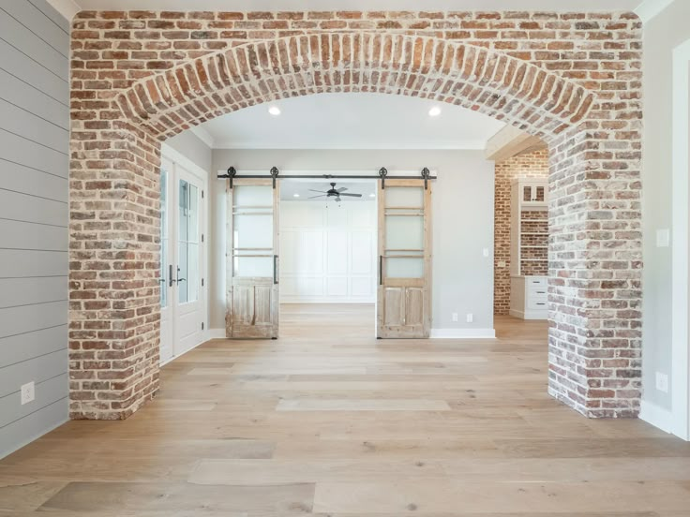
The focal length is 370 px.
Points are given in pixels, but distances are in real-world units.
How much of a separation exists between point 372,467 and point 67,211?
8.68ft

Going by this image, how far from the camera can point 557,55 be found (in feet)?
8.76

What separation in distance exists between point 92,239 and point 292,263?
23.8 feet

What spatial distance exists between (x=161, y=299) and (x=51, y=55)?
2.51m

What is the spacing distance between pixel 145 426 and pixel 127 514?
93cm

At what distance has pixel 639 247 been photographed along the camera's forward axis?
8.61 ft

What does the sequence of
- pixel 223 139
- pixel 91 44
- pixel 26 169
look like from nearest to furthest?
pixel 26 169, pixel 91 44, pixel 223 139

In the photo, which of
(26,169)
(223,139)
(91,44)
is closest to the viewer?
(26,169)

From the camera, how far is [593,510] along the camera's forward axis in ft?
5.47

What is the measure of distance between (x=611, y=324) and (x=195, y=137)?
4.90 m

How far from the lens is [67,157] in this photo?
2.58 meters

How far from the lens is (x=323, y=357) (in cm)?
431

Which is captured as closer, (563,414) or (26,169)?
(26,169)

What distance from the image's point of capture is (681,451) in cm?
216

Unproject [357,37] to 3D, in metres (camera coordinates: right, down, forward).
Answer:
(0.09, -1.58, 2.62)

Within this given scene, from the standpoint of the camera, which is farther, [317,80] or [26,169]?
[317,80]

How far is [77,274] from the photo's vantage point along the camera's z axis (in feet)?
8.53

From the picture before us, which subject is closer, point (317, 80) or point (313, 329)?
point (317, 80)

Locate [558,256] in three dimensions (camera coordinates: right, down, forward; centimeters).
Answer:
(172, -2, 296)

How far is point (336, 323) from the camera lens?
6.62m

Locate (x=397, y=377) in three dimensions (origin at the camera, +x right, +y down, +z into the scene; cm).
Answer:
(51, 116, 354)

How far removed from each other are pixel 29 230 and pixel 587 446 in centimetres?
368

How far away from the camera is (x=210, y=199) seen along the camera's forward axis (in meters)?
5.37
